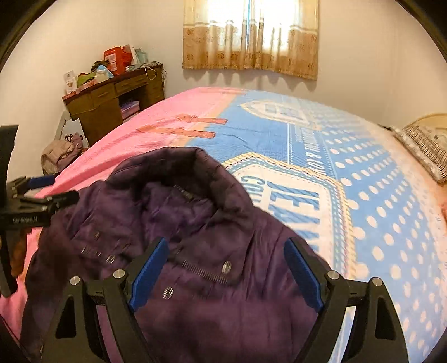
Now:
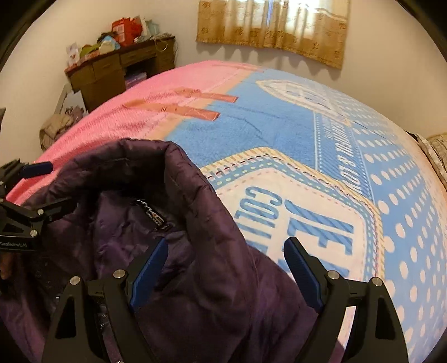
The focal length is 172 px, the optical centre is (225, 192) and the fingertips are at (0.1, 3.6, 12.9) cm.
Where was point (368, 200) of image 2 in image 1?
[331, 178]
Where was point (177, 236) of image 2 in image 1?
[203, 202]
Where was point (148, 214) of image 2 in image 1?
[182, 193]
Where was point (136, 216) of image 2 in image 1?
[175, 194]
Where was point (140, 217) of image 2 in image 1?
[177, 195]
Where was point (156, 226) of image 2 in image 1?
[187, 200]
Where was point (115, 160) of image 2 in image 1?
[160, 160]
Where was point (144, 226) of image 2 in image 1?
[181, 199]
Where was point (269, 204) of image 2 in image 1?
[257, 184]
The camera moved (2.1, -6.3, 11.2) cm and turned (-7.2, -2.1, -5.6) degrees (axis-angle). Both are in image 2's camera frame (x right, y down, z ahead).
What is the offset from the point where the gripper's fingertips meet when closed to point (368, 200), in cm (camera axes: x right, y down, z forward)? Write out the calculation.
In image 1: (331, 178)
Lens distortion: too large to triangulate
Depth ≈ 21.1 cm
Right of the camera ≈ 23.8 cm
Down from the camera ≈ 1.4 cm
From the fingertips = (right, down, depth) − fingertips = (23.8, 1.4, 21.1) − (0.1, 3.6, 12.9) = (23.7, -2.2, 8.2) cm
Between the fingers? no
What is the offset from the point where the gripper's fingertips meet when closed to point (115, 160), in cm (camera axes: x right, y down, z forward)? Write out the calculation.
In image 1: (160, 160)
Lens distortion: too large to triangulate
Depth ≈ 14.0 cm
Right of the camera ≈ -10.6 cm
Down from the camera ≈ -3.1 cm
From the fingertips = (right, down, depth) − fingertips = (-10.6, -3.1, 14.0) − (0.1, 3.6, 12.9) = (-10.7, -6.7, 1.1) cm
Between the fingers? no
